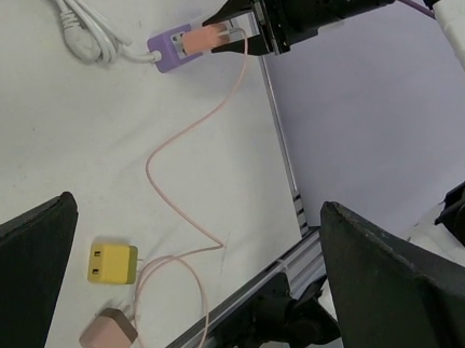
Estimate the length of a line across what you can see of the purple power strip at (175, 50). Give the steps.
Actual span ≈ 4.6 cm
Opposite edges: (167, 32), (181, 64)
Apparent span = √((181 − 167)² + (64 − 32)²) = 35 px
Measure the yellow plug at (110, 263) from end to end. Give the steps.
Actual span ≈ 4.9 cm
Opposite edges: (90, 261), (136, 266)
Apparent span = √((136 − 90)² + (266 − 261)²) = 46 px
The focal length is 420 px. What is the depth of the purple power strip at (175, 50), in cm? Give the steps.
Distance from the camera = focal length × actual span ÷ apparent span = 420 × 4.6 ÷ 35 = 55.2 cm
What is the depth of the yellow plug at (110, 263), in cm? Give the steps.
Distance from the camera = focal length × actual span ÷ apparent span = 420 × 4.9 ÷ 46 = 44.7 cm
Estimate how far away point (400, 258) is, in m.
0.092
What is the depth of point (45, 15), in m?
0.451
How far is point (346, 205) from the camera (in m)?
0.834
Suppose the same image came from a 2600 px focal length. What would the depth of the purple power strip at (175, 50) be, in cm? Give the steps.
Distance from the camera = focal length × actual span ÷ apparent span = 2600 × 4.6 ÷ 35 = 341.7 cm
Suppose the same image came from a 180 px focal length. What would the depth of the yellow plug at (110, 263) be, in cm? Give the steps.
Distance from the camera = focal length × actual span ÷ apparent span = 180 × 4.9 ÷ 46 = 19.2 cm
